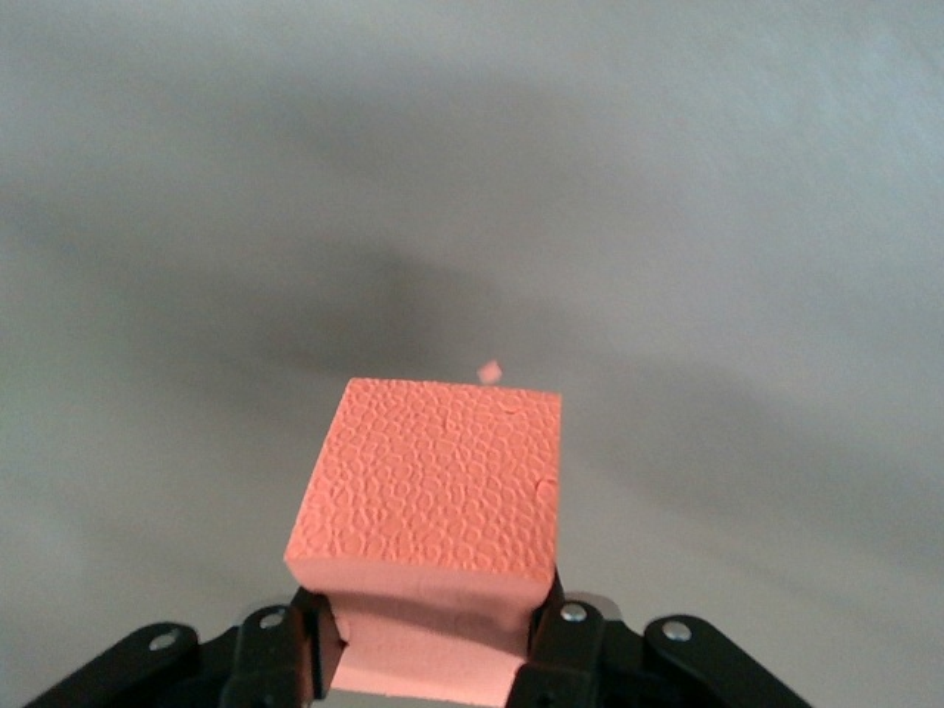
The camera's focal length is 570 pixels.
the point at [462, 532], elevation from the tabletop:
7.2 inches
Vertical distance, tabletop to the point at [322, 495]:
7.2 inches
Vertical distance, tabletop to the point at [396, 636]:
7.5 inches
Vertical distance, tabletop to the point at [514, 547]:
7.2 inches
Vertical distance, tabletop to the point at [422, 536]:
7.3 inches
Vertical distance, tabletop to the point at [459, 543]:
7.3 inches
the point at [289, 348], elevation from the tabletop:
0.0 inches
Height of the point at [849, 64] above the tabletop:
0.0 inches
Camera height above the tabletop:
11.1 inches
